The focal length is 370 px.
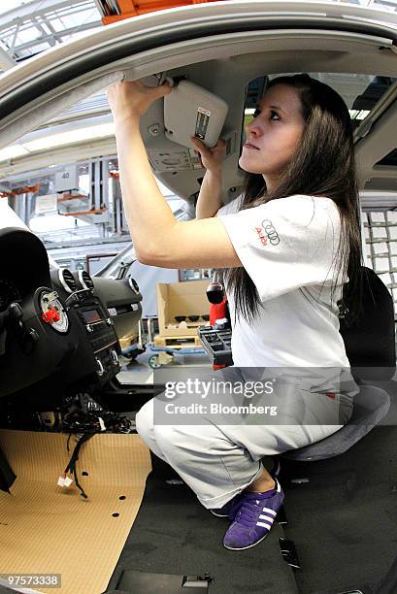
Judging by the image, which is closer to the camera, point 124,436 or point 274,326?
point 274,326

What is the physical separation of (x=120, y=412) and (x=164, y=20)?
5.72 ft

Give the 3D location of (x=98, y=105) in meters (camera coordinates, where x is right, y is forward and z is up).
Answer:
(-0.65, 2.41, 1.25)

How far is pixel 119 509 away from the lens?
138cm

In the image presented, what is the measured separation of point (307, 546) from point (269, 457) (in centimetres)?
30

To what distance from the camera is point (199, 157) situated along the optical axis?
141cm

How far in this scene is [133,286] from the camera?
277 cm

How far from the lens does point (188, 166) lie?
4.83 ft

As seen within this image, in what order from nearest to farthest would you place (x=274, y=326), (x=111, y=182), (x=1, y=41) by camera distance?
(x=274, y=326)
(x=1, y=41)
(x=111, y=182)

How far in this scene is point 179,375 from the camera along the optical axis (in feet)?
5.02

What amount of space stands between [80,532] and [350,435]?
0.97 m

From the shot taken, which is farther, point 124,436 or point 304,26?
point 124,436

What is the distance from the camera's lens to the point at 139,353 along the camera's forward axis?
4777 millimetres

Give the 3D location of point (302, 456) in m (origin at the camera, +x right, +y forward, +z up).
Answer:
(0.30, 1.06, -0.46)

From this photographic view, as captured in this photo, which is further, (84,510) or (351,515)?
(84,510)

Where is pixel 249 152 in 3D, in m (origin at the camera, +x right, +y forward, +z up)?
(0.14, 1.00, 0.39)

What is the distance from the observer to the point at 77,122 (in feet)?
7.94

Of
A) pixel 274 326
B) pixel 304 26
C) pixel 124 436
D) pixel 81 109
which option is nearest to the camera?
pixel 304 26

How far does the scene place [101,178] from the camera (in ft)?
17.6

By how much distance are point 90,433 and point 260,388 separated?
0.87 metres

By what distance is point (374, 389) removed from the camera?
1228 mm

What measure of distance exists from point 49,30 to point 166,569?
16.5ft

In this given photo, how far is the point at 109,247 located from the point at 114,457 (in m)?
6.37
